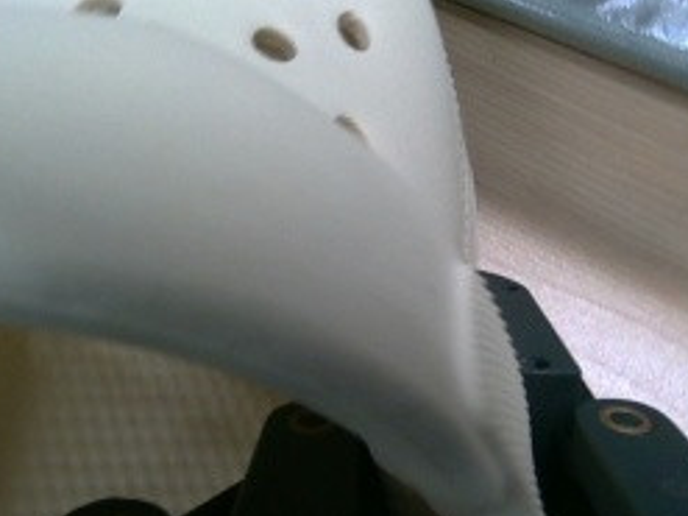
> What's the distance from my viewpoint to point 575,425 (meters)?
Roughly 0.072 m.
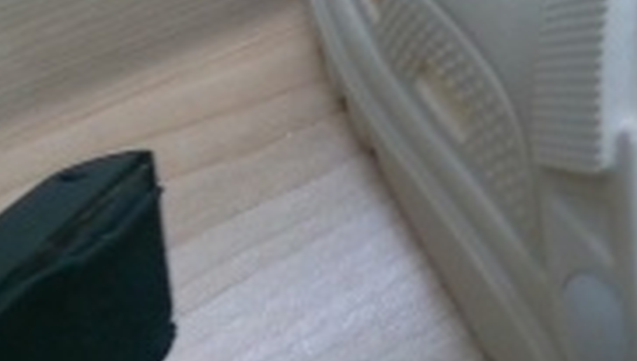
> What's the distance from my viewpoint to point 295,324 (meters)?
Roughly 0.168 m.
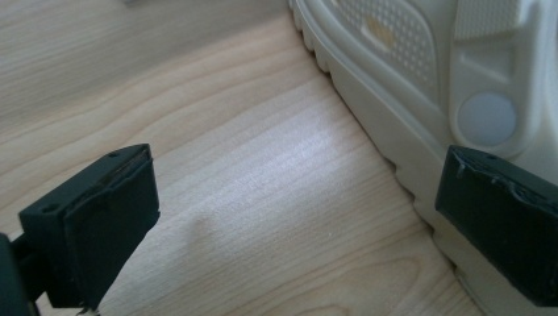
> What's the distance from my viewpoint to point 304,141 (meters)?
Roughly 0.142 m.
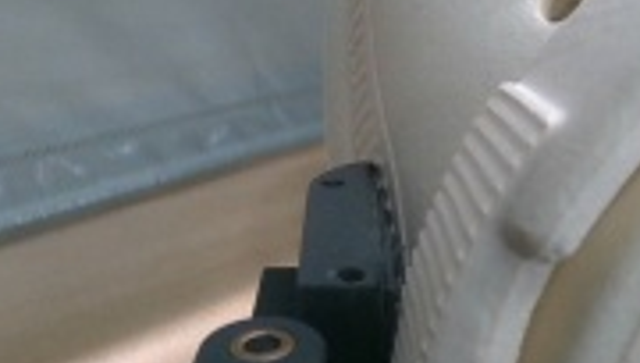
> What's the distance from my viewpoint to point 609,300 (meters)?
Roughly 0.066 m.
